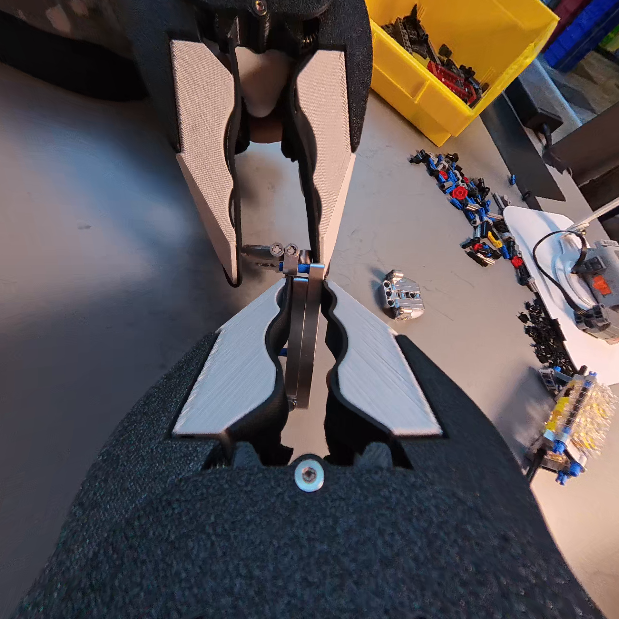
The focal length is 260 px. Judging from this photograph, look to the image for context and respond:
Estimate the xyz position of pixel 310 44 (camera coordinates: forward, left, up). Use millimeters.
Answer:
(119, -1, 121)

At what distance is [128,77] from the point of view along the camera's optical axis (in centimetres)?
19.6

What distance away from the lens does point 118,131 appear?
0.623ft

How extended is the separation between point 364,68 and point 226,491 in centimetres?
16.7

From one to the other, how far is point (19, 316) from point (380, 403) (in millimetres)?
179

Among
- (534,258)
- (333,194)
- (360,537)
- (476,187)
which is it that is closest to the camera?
(360,537)

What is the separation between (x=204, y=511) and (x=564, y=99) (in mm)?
5005

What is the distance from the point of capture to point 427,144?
12.96 inches

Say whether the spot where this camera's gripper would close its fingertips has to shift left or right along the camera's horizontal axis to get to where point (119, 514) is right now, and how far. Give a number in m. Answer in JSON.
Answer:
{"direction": "left", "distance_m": 0.036}

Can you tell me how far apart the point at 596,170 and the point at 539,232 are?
2528 mm

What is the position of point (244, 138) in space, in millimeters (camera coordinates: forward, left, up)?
(143, 36, 94)

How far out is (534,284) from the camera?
0.29 meters

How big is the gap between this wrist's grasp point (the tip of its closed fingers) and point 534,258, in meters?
0.31

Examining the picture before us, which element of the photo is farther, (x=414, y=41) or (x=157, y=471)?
(x=414, y=41)

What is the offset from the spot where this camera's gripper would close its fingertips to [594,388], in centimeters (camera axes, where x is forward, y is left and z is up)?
(5.4, -22.7, -7.7)

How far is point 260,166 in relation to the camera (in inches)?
8.81

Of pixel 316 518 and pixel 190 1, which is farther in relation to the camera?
pixel 190 1

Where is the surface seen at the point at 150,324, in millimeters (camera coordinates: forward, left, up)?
(152, 93, -9)

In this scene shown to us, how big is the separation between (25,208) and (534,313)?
42.7 cm

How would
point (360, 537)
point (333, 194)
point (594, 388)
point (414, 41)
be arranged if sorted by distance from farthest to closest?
point (414, 41) > point (594, 388) > point (333, 194) > point (360, 537)

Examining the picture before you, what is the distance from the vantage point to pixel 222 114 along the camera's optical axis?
114 mm

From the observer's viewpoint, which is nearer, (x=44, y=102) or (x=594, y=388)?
(x=44, y=102)

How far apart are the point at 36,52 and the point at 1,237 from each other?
0.14 m

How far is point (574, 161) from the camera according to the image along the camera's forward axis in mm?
1750

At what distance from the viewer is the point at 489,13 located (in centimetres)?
40.1

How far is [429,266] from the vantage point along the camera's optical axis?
250 mm

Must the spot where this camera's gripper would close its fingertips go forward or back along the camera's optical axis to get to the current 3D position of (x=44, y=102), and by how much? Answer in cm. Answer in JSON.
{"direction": "forward", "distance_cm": 2.6}
